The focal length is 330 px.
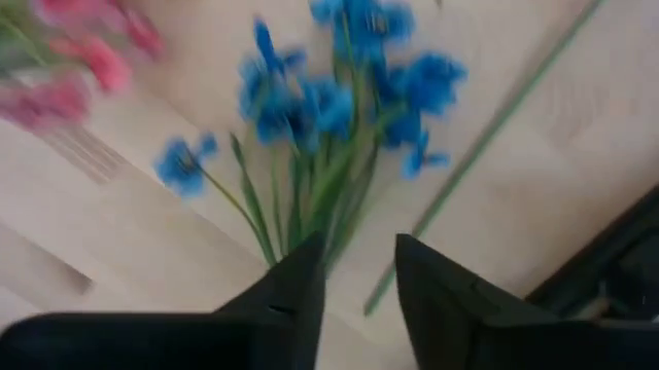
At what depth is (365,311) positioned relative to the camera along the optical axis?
251 millimetres

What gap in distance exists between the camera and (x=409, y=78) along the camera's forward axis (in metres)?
0.187

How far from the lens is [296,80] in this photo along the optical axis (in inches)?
8.07

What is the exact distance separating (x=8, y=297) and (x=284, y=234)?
0.699ft

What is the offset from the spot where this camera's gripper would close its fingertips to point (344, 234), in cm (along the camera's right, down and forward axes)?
(-0.1, 1.5, 12.4)

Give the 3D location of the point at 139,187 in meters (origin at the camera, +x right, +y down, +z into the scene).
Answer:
(-0.129, 0.000, 0.224)

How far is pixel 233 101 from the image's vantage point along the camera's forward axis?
8.22 inches

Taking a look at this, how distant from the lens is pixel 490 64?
0.204 m

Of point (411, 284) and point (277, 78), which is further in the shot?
point (277, 78)

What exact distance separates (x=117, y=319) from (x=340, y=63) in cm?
19.1

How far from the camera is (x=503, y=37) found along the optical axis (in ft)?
0.655

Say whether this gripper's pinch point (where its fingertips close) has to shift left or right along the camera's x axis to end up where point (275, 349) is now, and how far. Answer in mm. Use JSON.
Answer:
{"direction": "left", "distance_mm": 18}

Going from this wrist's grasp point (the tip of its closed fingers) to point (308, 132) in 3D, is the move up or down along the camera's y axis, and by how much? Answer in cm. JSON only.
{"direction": "up", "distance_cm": 5.1}

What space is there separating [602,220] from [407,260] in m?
0.223

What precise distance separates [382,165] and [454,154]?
0.048 metres

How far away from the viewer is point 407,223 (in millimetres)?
232

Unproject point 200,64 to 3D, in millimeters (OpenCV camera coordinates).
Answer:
(-80, -75, 203)

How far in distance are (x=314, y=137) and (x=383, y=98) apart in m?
0.046

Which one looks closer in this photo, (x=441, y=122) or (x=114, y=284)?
(x=441, y=122)

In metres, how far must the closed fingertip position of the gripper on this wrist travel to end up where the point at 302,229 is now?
0.121

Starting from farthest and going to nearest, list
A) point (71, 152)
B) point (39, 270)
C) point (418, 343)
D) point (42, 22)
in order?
1. point (39, 270)
2. point (71, 152)
3. point (42, 22)
4. point (418, 343)

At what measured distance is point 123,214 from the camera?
9.01 inches

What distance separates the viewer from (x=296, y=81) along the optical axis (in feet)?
0.673

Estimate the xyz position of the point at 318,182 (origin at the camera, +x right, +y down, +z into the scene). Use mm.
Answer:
(-8, -3, 211)

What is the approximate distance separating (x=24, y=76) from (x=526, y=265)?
1.174 ft

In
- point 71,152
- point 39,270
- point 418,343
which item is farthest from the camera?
point 39,270

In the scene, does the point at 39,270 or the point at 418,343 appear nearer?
the point at 418,343
